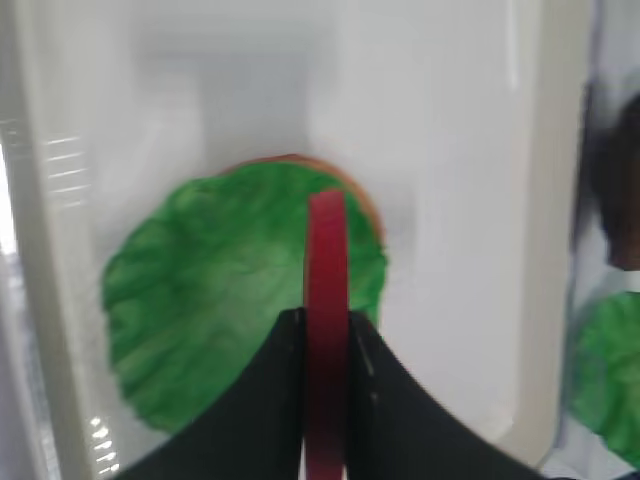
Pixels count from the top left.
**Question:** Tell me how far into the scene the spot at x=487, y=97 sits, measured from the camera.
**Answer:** ~9.5 in.

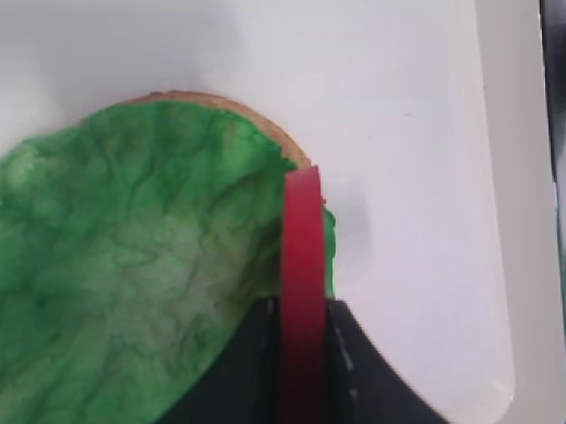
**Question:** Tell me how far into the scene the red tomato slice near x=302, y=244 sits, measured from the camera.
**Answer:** ~4.2 in.

